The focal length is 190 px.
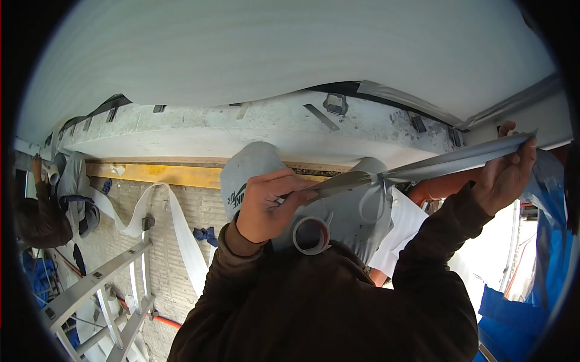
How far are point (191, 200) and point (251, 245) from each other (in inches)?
25.11

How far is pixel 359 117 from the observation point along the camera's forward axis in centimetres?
42.9

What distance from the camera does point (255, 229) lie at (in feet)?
0.77

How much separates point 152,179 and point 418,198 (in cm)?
133.7

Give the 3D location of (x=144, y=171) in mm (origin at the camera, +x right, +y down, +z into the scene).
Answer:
(-794, -82, 734)

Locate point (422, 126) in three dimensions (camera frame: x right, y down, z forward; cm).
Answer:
(36.3, -17.5, 42.2)

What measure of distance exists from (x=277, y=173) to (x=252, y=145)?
27.8 cm

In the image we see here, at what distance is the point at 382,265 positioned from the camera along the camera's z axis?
0.79m

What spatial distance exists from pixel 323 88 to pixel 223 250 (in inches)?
16.55

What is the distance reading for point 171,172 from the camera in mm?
714

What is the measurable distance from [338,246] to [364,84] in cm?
40.1

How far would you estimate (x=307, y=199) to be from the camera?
24.9 cm

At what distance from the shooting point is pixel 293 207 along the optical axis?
242 mm

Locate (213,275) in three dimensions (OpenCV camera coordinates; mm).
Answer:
(-148, 160, 281)

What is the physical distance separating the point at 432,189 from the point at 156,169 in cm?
133.4

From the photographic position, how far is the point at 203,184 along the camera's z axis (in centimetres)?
74.2

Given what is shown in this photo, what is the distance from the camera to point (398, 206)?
2.360 ft

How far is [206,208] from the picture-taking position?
74.2cm
